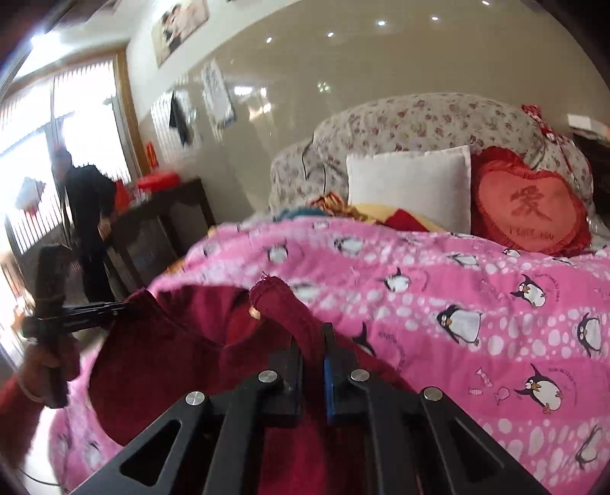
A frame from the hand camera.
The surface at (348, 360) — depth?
About 83 millimeters
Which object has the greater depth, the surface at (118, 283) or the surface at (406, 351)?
The surface at (118, 283)
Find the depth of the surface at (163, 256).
About 2247 millimeters
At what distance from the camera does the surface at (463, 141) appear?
About 527 millimeters
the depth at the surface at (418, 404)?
About 60 millimeters
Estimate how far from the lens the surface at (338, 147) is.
About 767 millimeters
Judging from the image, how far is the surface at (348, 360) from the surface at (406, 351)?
About 131 millimeters
